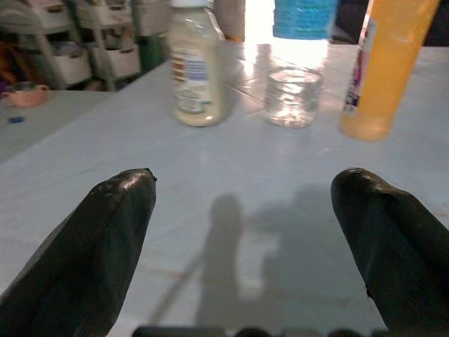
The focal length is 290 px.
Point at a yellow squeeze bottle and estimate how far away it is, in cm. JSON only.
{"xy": [396, 24], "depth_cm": 23.8}
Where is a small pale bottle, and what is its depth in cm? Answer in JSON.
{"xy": [195, 35], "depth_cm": 26.3}
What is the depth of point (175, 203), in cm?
21.4
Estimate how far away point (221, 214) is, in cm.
20.4
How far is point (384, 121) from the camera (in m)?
0.28
